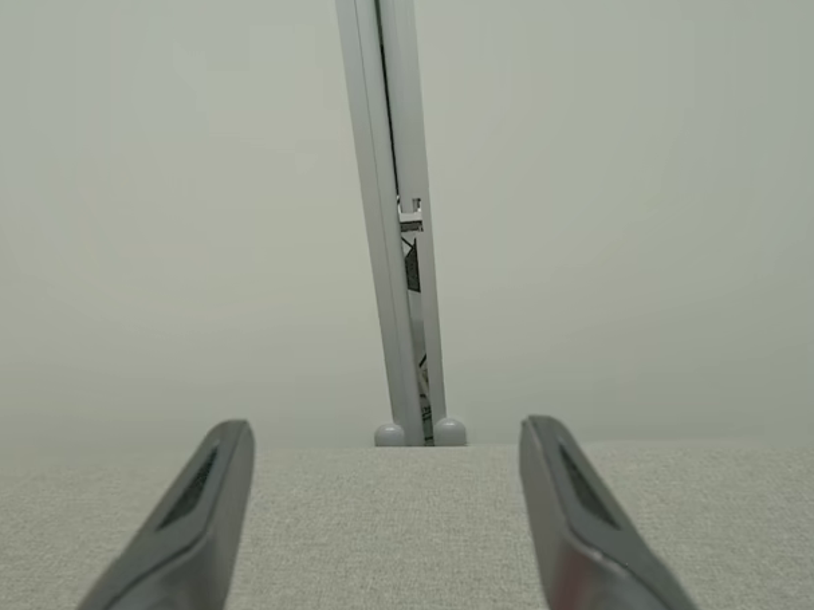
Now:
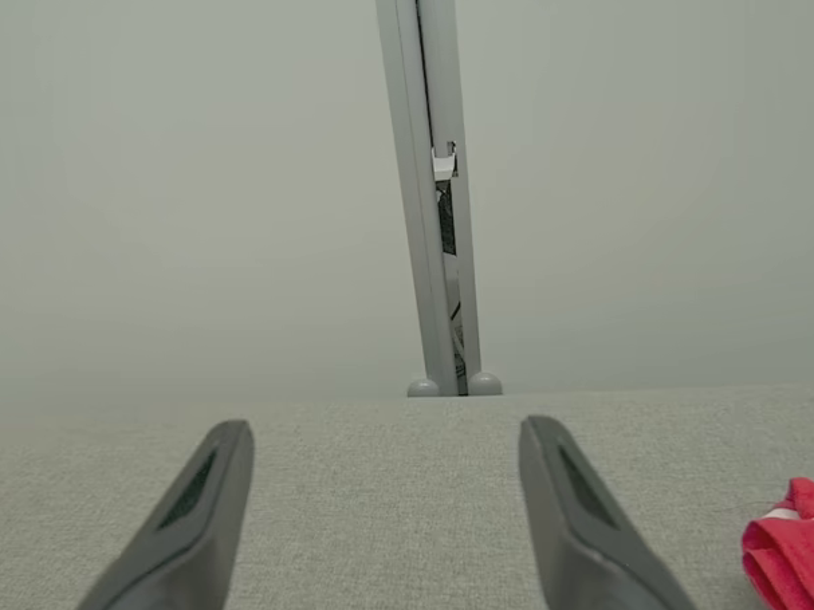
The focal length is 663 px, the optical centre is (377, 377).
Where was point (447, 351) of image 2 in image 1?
[413, 396]
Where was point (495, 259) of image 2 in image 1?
[459, 309]
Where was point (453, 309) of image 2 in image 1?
[420, 356]
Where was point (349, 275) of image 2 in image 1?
[318, 322]
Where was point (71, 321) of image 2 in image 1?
[44, 362]
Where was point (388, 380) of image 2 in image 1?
[353, 429]
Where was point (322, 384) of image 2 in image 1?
[291, 427]
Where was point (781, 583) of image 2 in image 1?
out of view
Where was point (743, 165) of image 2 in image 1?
[693, 226]
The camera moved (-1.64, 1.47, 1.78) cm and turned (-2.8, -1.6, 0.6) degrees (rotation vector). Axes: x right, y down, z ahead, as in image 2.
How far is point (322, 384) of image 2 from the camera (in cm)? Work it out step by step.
Match in image 1: (291, 427)
Lens distortion: small
Corrected for the turn = (291, 427) rotated by (2.8, 1.6, -0.6) degrees = (310, 395)
Shift in x = 310 - 322 = -12 px
Pixels from centre = 310 - 377 = -67 px
Depth = (focal length · move right - pixels from centre · move ahead) / shift = (663 · (-1.64) - (-67) · 1.78) / (-12) = (-1087.32 - (-119.26)) / (-12) = -968.06 / (-12) = 80.7 cm
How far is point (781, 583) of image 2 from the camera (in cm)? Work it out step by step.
Match in image 1: out of view, so can't triangulate
Estimated depth ≈ 23.0 cm
